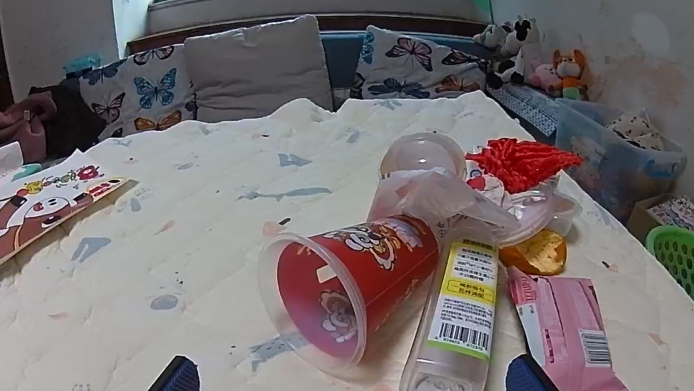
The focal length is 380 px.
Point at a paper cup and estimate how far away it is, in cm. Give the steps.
Pixel: (324, 304)
Opposite edges: (286, 341), (379, 219)
Apparent size = √((379 − 286)² + (341 − 219)²) = 153 px
Physical size ≈ 10.8 cm
Depth = focal length × physical size / apparent size = 380 × 10.8 / 153 = 26.8 cm
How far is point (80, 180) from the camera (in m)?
0.46
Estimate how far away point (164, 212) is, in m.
0.40
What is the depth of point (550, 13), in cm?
134.0
